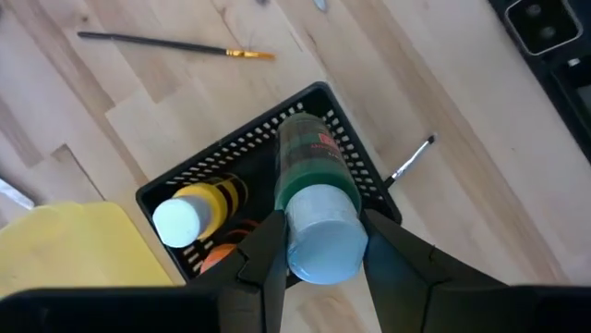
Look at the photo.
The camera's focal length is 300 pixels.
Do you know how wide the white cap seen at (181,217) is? 3.0 centimeters
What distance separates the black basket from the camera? 25.2 centimeters
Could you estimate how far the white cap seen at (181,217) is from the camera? 15.8 centimeters
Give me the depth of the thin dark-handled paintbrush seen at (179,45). 24.9 centimeters
